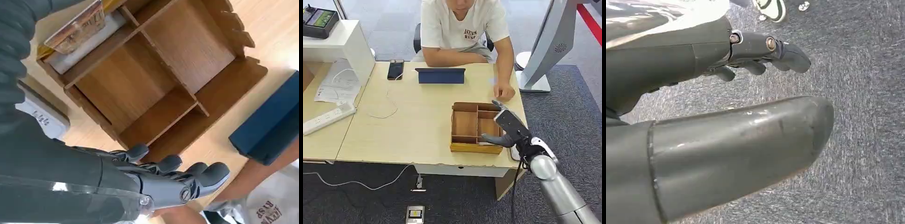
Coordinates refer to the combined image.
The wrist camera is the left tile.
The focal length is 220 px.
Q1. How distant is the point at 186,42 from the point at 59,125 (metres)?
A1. 0.207 m

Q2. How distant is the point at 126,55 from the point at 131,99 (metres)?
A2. 0.058 m

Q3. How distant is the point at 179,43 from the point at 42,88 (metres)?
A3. 0.197 m

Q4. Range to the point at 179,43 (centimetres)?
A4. 29.8 cm

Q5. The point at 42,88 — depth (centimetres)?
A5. 31.0 cm

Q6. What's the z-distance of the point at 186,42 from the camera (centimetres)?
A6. 29.9 cm

